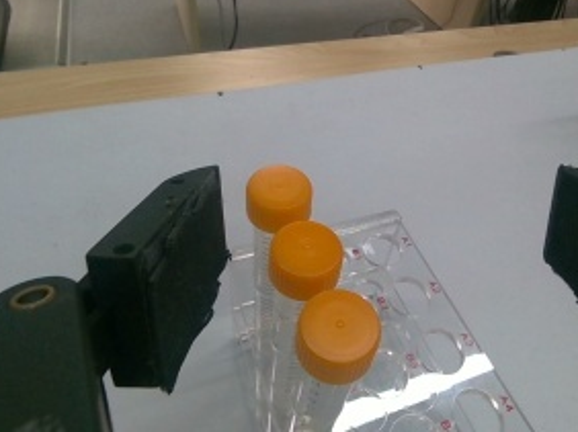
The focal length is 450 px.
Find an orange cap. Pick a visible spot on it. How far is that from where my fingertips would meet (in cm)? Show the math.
Where the fingertips would meet: pixel (379, 194), depth ≈ 11.2 cm
Orange cap: pixel (339, 320), depth ≈ 10.9 cm
Forward = object depth − fingertip depth = 10.9 − 11.2 = -0.3 cm
Right of the fingertips ≈ -1.0 cm
Down from the fingertips ≈ 3.1 cm
Distance = √(forward² + right² + down²) = √((-0.3)² + (-1.0)² + 3.1²) = 3.3 cm
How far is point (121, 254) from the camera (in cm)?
6.4
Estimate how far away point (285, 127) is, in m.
0.352
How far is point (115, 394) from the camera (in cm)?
20.2
